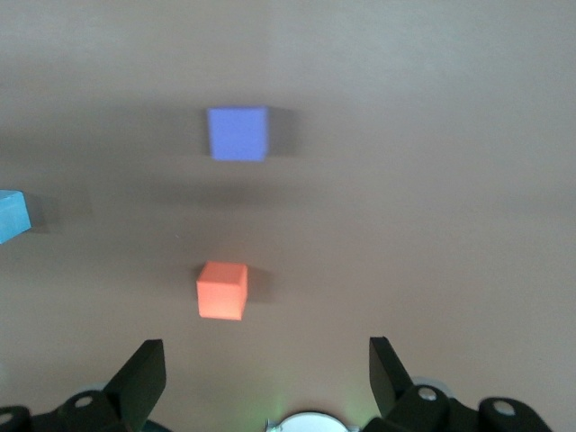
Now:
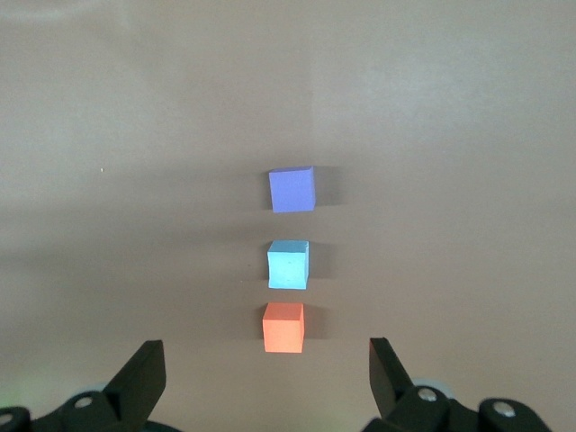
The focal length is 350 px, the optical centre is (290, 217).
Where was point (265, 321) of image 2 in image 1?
[201, 284]
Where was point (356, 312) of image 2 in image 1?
[305, 278]
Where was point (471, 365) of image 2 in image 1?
[418, 337]
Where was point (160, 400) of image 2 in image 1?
[86, 358]
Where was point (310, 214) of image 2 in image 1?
[259, 165]
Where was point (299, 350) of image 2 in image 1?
[238, 317]
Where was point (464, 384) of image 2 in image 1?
[409, 354]
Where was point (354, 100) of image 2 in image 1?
[321, 26]
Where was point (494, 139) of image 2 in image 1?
[479, 94]
